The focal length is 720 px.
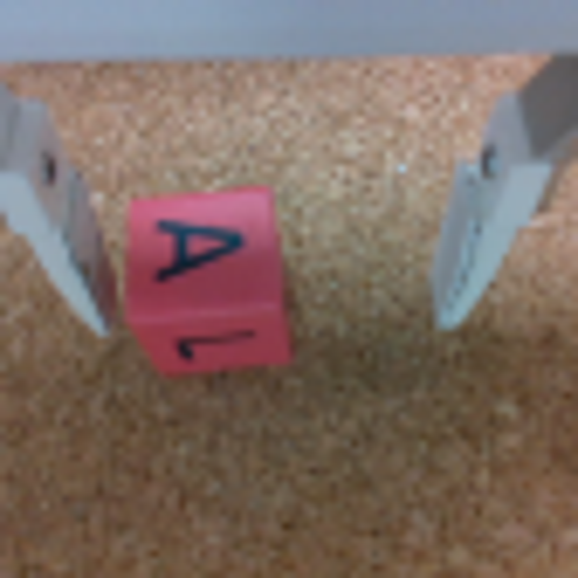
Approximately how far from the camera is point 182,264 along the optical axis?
0.164 metres

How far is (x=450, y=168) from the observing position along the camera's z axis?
216mm

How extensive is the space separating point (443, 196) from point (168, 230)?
0.086 m

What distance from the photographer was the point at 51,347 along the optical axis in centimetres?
19.6

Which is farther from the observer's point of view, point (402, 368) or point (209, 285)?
point (402, 368)

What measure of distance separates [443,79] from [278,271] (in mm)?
108

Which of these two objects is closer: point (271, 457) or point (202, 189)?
point (271, 457)

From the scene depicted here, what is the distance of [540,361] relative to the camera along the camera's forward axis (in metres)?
0.185

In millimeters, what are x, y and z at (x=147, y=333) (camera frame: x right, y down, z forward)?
(-33, 10, 164)

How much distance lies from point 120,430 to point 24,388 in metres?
0.029

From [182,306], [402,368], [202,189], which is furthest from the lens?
[202,189]

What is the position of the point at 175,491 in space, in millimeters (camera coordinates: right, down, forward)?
(-29, 49, 175)

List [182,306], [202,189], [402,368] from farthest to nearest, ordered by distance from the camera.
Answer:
1. [202,189]
2. [402,368]
3. [182,306]

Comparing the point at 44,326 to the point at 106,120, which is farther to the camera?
the point at 106,120

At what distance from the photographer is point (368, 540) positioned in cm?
16.7

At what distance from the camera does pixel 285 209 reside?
0.212 m

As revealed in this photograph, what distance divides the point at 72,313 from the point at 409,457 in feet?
0.323

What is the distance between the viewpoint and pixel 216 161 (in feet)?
0.730

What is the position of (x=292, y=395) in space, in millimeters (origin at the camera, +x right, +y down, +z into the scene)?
(-1, 27, 185)

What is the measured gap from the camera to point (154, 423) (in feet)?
0.603

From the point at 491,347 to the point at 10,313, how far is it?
0.428 ft

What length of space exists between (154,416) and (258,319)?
0.044 m

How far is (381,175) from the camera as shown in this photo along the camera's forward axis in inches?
8.51
